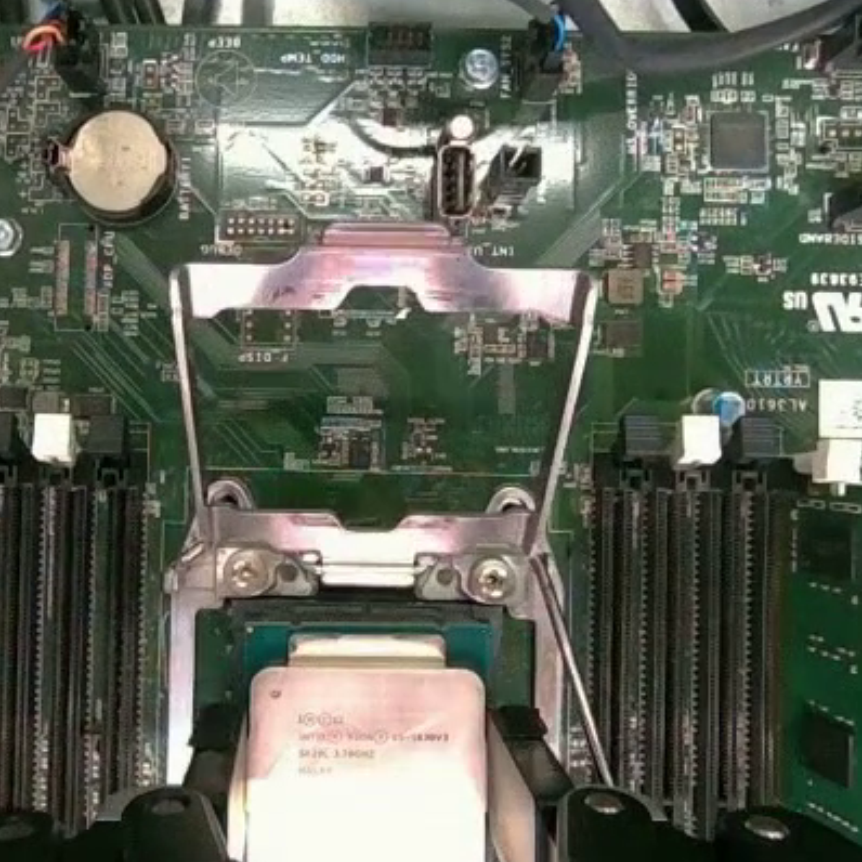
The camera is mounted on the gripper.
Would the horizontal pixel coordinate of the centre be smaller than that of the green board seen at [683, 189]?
Yes
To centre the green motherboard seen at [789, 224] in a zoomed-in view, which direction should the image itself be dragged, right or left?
Left
